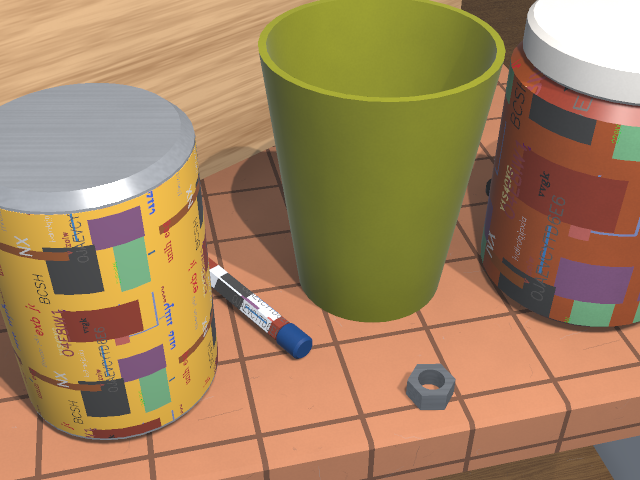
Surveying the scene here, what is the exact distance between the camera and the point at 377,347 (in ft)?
1.103

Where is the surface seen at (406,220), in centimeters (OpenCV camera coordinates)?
(3.2, -0.7, 30.7)

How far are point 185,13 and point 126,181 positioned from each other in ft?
0.537

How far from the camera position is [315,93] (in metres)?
0.273

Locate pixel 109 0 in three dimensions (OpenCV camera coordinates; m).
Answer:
(-0.089, -0.101, 0.346)

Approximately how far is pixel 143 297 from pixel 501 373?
0.486 ft

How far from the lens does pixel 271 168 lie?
0.440m

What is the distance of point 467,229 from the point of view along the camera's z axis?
39.9cm

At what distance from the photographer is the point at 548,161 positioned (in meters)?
0.304

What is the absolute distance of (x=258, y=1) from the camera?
402 mm

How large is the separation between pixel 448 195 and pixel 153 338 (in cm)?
12.1

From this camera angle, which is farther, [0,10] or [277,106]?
[0,10]

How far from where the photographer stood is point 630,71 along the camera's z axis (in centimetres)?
27.2

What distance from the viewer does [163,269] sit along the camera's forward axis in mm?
260

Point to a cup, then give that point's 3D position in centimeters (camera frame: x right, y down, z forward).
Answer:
(376, 152), at (1.9, -3.0, 28.2)

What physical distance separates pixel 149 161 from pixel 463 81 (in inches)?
5.70

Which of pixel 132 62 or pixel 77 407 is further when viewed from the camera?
pixel 132 62

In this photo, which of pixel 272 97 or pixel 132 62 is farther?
pixel 132 62
